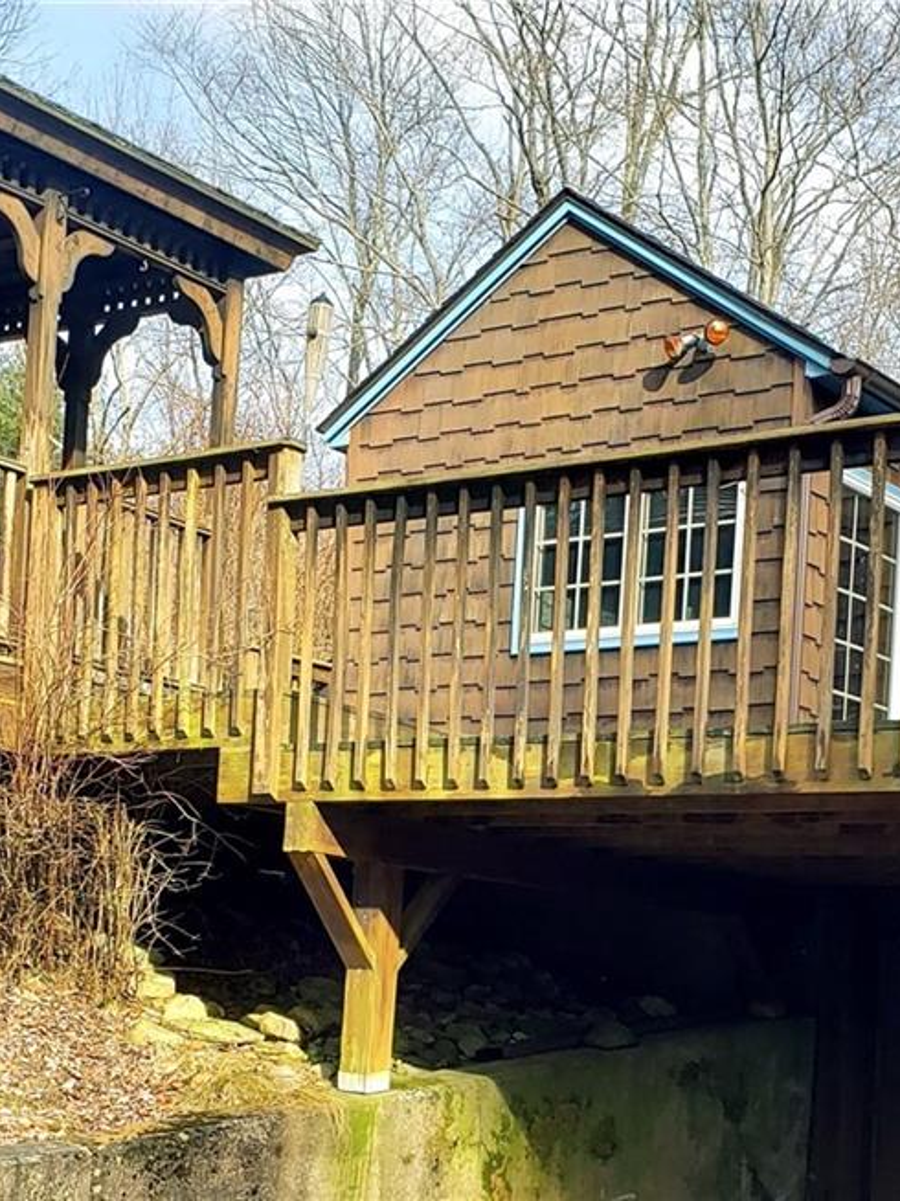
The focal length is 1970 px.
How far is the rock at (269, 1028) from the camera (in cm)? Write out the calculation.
Opposite edges: (243, 1020), (302, 1039)
Actual span ≈ 28.0 cm
Span in pixels = √((302 - 243)² + (1039 - 1020)²) = 62 px
Distance from the camera = focal length × actual span / span in pixels = 1970 × 28.0 / 62 = 889.7 cm
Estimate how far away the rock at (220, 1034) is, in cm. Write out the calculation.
Opposite edges: (186, 1027), (264, 1038)
Actual span ≈ 34.2 cm
Span in pixels = √((264 - 186)² + (1038 - 1027)²) = 79 px
Distance from the camera = focal length × actual span / span in pixels = 1970 × 34.2 / 79 = 852.8 cm
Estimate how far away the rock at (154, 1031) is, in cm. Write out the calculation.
Opposite edges: (130, 1030), (187, 1039)
Actual span ≈ 24.3 cm
Span in pixels = √((187 - 130)² + (1039 - 1030)²) = 58 px
Distance from the camera = focal length × actual span / span in pixels = 1970 × 24.3 / 58 = 825.4 cm
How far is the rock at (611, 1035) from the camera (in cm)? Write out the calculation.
Opposite edges: (584, 1039), (638, 1039)
Actual span ≈ 26.2 cm
Span in pixels = 638 - 584 = 54 px
Distance from the camera = focal length × actual span / span in pixels = 1970 × 26.2 / 54 = 955.8 cm
